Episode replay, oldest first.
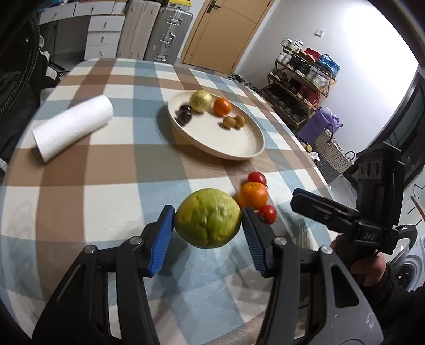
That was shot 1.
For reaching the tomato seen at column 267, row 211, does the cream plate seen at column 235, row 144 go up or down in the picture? Down.
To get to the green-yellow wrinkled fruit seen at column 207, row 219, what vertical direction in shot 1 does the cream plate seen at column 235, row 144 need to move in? Down.
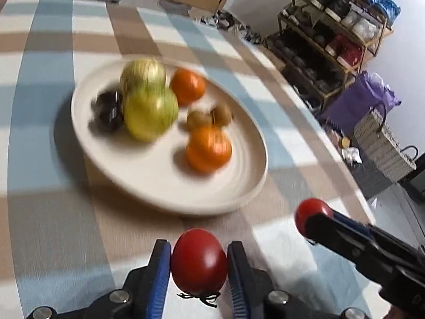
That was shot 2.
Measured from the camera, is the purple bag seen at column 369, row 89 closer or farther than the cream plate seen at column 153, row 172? Farther.
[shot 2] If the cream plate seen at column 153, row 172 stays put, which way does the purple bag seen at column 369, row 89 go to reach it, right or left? Left.
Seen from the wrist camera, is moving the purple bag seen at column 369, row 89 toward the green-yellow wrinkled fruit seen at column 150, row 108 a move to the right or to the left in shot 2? Left.
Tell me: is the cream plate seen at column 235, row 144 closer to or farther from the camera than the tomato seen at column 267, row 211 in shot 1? Farther.
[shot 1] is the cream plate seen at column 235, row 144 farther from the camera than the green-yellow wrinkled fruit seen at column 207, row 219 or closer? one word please Farther.
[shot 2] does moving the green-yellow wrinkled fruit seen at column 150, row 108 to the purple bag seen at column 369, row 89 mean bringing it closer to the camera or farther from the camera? Farther.
